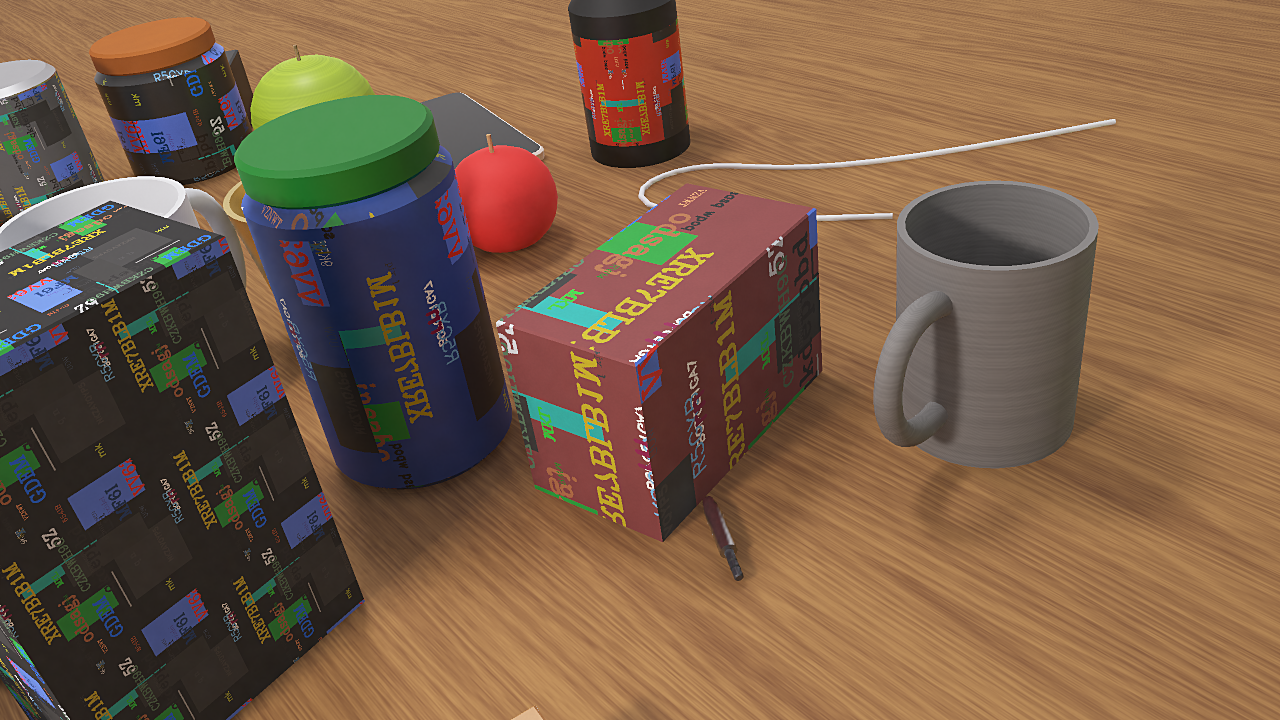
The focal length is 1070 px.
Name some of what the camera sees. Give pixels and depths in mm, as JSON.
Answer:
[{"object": "plug", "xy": [722, 535], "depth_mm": 392}, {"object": "mug", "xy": [987, 323], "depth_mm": 378}]

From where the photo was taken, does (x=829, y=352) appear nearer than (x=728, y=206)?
No

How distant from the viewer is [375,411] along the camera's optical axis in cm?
41.8

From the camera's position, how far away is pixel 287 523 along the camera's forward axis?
35.7cm

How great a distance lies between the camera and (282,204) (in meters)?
0.374

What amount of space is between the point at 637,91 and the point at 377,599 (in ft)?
1.242

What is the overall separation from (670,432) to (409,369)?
0.104m

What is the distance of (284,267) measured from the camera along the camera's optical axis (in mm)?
388

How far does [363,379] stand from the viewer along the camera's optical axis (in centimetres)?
40.9

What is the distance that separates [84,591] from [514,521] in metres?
0.161

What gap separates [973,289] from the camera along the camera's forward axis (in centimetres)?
37.2

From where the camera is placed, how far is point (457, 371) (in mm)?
423

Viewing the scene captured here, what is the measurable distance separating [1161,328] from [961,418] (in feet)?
0.441

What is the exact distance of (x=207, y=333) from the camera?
1.031ft

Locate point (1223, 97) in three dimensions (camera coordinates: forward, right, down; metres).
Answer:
(0.665, 0.362, -0.163)

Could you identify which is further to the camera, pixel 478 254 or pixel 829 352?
pixel 478 254

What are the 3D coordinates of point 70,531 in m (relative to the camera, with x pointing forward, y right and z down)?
(0.295, -0.157, 0.047)

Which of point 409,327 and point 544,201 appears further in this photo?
point 544,201
